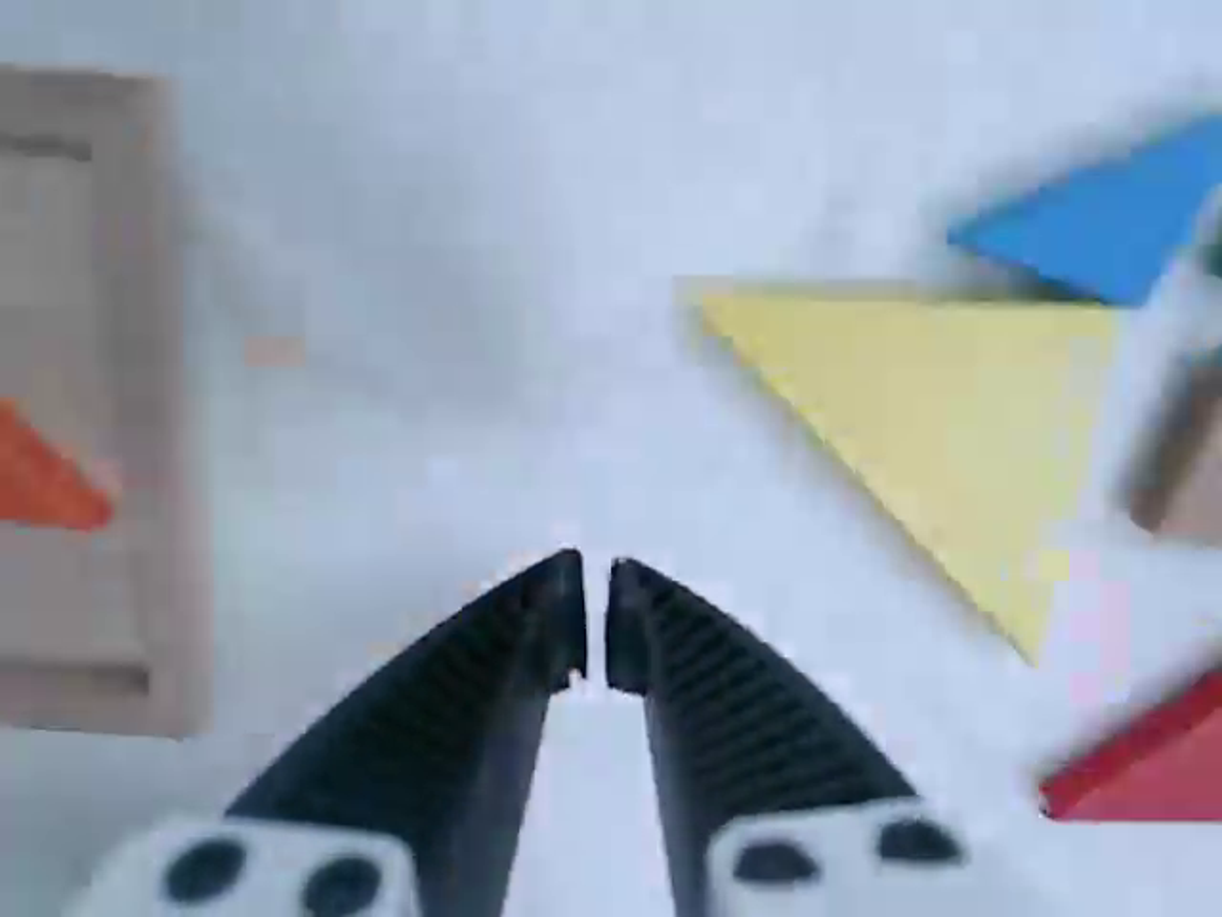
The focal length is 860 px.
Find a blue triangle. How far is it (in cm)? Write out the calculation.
Pixel: (1117, 213)
Edge pixels: (1078, 164), (1137, 303)
Size in the image = sqrt((1137 - 1078)^2 + (303 - 164)^2) = 151 px
True size ≈ 2.3 cm
Distance from the camera = focal length * true size / size in the image = 860 * 2.3 / 151 = 13.1 cm
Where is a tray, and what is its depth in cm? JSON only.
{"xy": [77, 402], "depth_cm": 15.0}
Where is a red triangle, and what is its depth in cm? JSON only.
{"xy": [1146, 774], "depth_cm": 16.1}
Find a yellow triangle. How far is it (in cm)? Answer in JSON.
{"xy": [936, 430], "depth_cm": 14.1}
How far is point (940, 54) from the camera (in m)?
0.13
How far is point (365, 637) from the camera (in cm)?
16.5
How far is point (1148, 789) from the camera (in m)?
0.16
